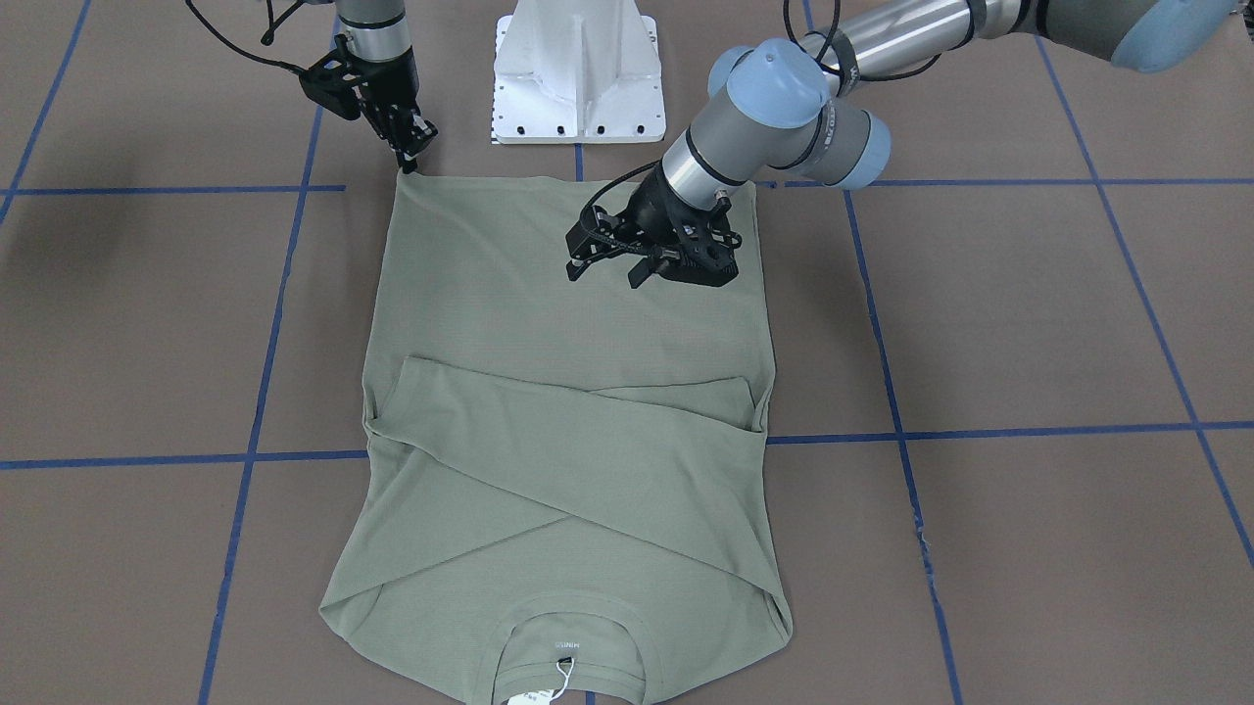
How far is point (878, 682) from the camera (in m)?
0.736
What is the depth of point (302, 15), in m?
1.123
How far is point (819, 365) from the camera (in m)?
0.893
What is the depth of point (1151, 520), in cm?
82.4
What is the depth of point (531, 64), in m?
1.036
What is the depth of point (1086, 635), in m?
0.767
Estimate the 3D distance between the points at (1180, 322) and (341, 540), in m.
1.152
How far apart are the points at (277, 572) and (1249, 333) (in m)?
1.305
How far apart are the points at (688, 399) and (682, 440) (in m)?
0.059
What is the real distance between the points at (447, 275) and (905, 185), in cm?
69.2
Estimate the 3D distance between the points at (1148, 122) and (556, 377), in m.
1.062
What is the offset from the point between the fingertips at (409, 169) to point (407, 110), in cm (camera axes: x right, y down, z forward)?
3.4, -4.5, -11.1
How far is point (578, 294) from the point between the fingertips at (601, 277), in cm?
13.2
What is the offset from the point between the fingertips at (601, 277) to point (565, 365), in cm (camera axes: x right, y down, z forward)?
-4.9, 10.4, 8.6
